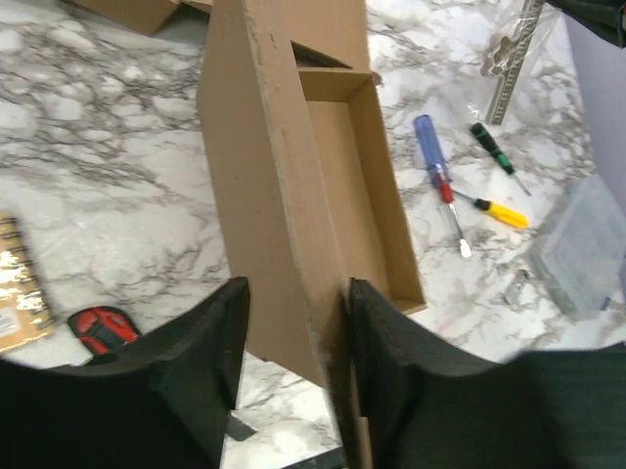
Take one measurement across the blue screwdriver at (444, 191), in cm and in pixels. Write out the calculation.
Real span ≈ 19.8 cm
Edge pixels: (420, 116), (465, 257)
Apparent span = √((465 − 420)² + (257 − 116)²) = 148 px
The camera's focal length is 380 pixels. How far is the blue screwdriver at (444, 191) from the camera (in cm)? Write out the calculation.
Depth = focal length × real span / apparent span = 380 × 19.8 / 148 = 50.8 cm
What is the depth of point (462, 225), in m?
0.53
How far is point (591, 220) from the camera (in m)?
0.59
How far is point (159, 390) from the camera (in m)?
0.06
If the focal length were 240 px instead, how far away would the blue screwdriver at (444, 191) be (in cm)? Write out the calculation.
Depth = focal length × real span / apparent span = 240 × 19.8 / 148 = 32.1 cm
